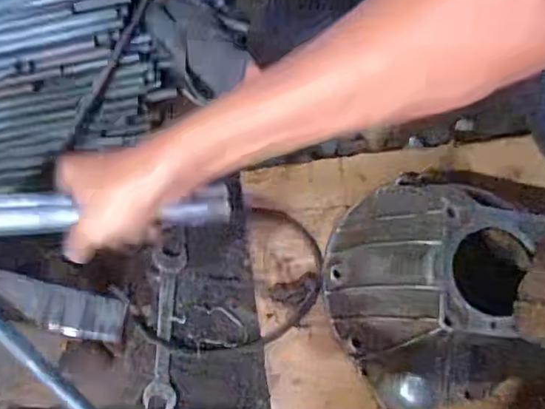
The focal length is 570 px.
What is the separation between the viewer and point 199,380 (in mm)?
766

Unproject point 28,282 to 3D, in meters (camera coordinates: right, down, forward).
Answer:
(-0.211, 0.067, 0.466)

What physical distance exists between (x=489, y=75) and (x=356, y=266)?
44.9 centimetres

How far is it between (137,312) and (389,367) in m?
0.346

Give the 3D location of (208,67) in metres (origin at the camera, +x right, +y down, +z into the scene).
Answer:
(-0.099, -0.205, 0.875)

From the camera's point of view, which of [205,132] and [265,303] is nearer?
[205,132]

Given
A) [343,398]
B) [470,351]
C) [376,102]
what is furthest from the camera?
[343,398]

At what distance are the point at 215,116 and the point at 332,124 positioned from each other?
0.074 metres

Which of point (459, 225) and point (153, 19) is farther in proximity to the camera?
point (153, 19)

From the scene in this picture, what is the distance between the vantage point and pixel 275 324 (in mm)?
808

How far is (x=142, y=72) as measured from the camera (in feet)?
2.778

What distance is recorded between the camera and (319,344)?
80.2 cm

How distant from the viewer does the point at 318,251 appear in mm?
836

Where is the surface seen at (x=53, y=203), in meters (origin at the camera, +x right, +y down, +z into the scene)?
(-0.159, -0.001, 0.399)

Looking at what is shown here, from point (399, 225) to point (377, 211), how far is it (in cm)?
4.6

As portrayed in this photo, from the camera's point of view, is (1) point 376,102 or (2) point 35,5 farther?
(2) point 35,5

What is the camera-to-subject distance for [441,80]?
352mm

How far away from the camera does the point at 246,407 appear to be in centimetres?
76.9

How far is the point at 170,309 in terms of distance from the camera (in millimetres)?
792

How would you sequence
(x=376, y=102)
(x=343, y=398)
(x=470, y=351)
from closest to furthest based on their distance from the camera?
(x=376, y=102), (x=470, y=351), (x=343, y=398)

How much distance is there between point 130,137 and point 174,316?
0.266 meters

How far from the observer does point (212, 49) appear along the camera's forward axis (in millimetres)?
871

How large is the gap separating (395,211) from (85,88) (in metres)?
0.471
